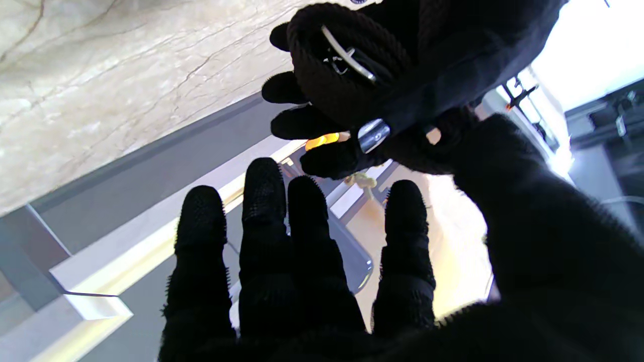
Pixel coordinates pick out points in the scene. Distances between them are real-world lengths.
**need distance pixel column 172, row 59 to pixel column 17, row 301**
30.6 centimeters

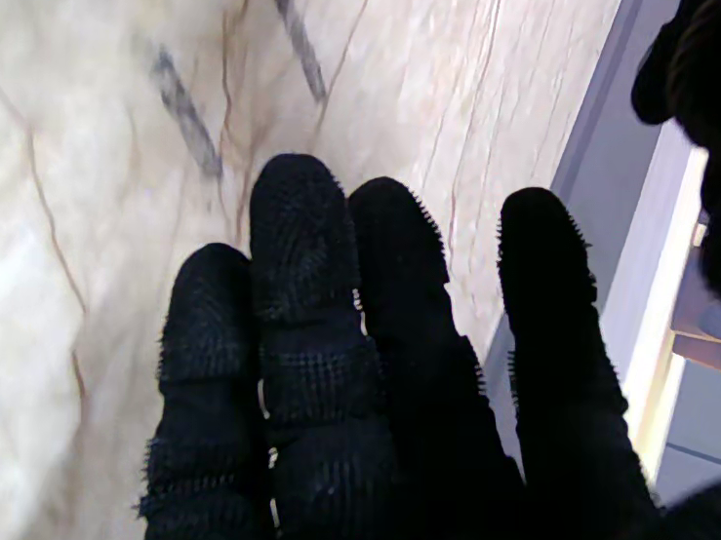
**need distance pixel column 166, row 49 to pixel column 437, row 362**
11.7 centimeters

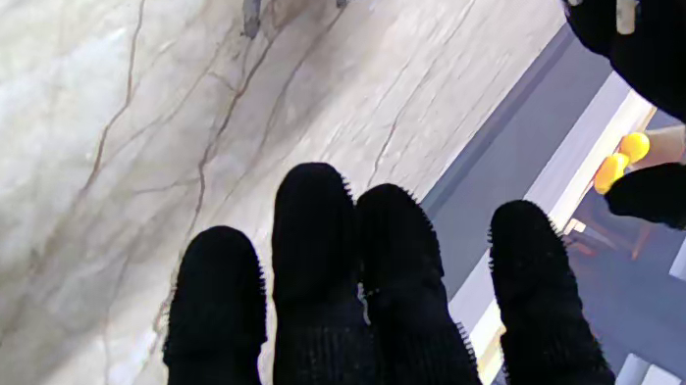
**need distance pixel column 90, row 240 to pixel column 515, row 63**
48.0 centimeters

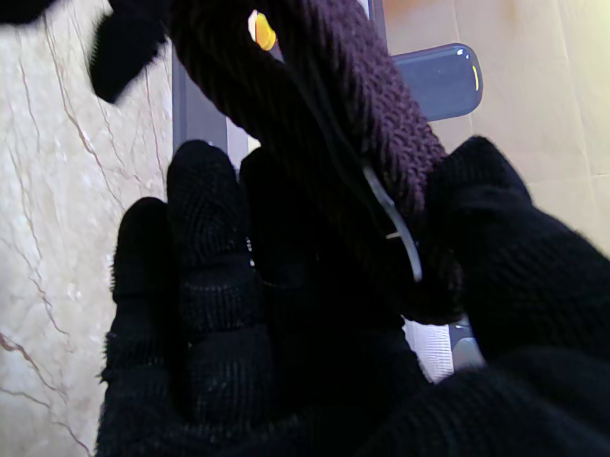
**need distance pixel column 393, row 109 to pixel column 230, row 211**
4.8 centimeters

